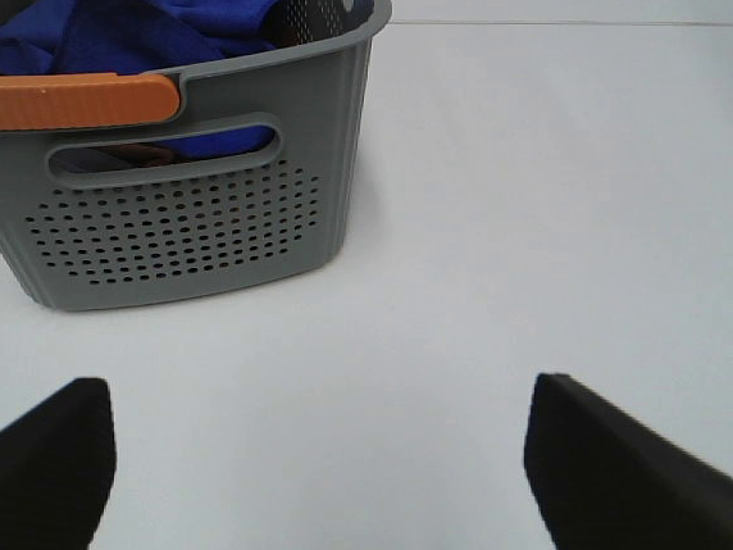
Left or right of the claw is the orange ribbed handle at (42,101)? The orange ribbed handle at (42,101)? left.
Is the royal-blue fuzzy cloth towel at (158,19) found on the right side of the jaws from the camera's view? No
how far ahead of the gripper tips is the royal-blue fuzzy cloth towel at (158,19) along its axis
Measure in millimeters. 373 mm more.
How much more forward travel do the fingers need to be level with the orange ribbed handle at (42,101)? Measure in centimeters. 19.6 cm ahead.
